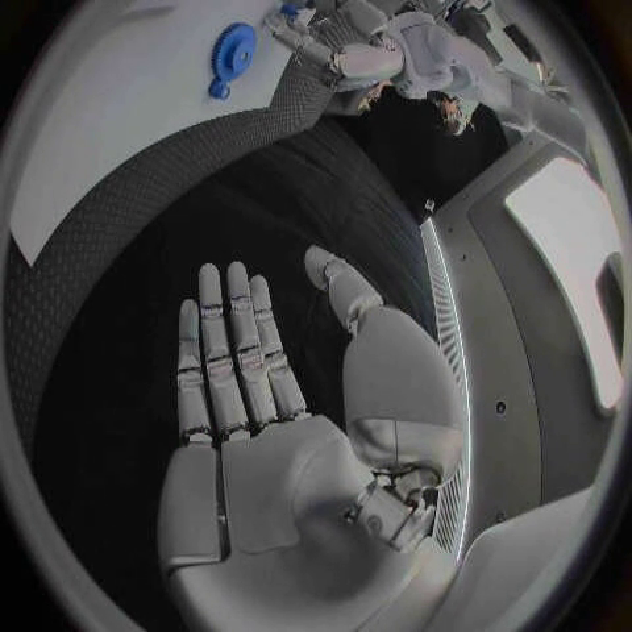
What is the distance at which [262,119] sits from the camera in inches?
10.24

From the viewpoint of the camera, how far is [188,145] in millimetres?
151

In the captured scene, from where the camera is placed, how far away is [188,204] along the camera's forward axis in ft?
0.67

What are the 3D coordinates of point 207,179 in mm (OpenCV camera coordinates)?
(-178, -181, 233)

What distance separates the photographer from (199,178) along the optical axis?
0.22m

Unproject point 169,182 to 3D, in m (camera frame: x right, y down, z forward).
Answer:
(-0.187, -0.137, 0.159)

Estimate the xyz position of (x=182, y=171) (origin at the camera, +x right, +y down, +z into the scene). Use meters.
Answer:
(-0.178, -0.155, 0.171)

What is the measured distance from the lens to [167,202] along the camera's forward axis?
0.18 meters

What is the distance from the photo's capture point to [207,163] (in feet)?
0.69

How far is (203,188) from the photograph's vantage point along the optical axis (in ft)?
0.74

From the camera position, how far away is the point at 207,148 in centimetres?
18.7

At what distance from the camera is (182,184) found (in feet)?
0.61
